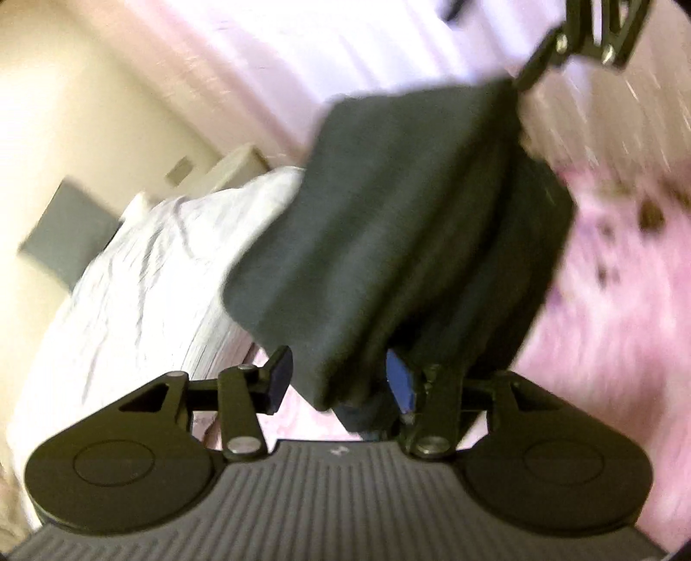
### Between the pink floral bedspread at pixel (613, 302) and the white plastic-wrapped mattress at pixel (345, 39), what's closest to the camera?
the pink floral bedspread

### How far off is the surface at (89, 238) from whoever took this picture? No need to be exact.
Its depth is about 104 centimetres.

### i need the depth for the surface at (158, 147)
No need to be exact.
I'd say 127 centimetres.

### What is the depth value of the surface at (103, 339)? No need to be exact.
Close to 66 centimetres.

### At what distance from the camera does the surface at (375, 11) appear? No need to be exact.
The surface at (375, 11) sits about 63 centimetres away.

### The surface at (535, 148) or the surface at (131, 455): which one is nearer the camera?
The surface at (131, 455) is closest.

